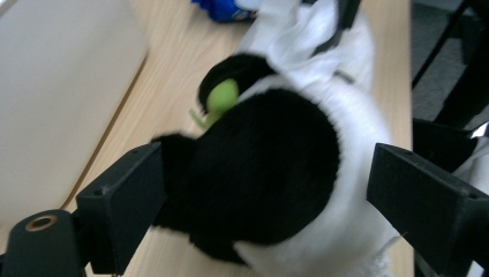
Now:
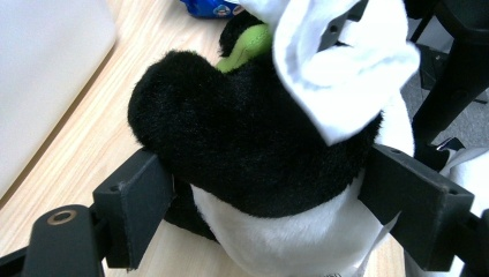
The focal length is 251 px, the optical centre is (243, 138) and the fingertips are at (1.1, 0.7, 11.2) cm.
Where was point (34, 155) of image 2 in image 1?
[90, 157]
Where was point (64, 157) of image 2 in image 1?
[112, 158]
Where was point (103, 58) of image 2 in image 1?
[137, 69]
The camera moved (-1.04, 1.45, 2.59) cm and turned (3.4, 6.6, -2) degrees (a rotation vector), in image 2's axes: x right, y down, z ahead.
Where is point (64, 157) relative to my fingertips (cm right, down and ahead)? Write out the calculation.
In image 1: (112, 158)
Lens distortion: small
With the camera's turn undone = (112, 158) rotated by (-3.4, -6.6, 2) degrees = (71, 170)
Parallax in y = 170 − 157 = 13 px
Pixels from centre = 170 − 138 = 32 px
Depth = (focal length × move down − pixels from centre × move ahead) / parallax = (251 × 1.45 − 32 × 2.59) / 13 = (363.95 − 82.88) / 13 = 281.07 / 13 = 21.6 cm
Right of the camera ≈ -15.6 cm
Down from the camera ≈ 1.7 cm
Offset = (right, down, depth) − fingertips = (-15.6, 1.7, 21.6) − (1.1, 0.7, 11.2) = (-16.7, 1.0, 10.4) cm
Would closing now pinch that exact spot? no
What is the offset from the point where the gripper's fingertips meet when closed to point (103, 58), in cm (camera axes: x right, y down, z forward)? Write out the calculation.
In image 1: (137, 69)
Lens distortion: small
With the camera's turn undone = (137, 69) rotated by (-3.4, -6.6, 2) degrees = (105, 77)
Parallax in y = 77 − 58 = 19 px
Pixels from centre = 77 − 138 = -61 px
Depth = (focal length × move down − pixels from centre × move ahead) / parallax = (251 × 1.45 − (-61) × 2.59) / 19 = (363.95 − (-157.99)) / 19 = 521.94 / 19 = 27.5 cm
Right of the camera ≈ -15.5 cm
Down from the camera ≈ -8.8 cm
Offset = (right, down, depth) − fingertips = (-15.5, -8.8, 27.5) − (1.1, 0.7, 11.2) = (-16.6, -9.5, 16.3) cm
Would closing now pinch that exact spot? no
